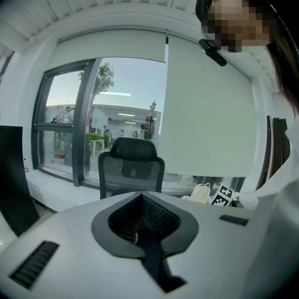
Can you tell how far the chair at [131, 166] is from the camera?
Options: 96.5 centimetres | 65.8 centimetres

65.8 centimetres

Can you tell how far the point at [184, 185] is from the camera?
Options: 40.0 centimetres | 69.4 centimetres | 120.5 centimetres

120.5 centimetres

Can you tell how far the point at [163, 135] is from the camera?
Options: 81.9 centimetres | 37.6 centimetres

81.9 centimetres

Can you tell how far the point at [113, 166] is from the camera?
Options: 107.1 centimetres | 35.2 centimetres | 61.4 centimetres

61.4 centimetres

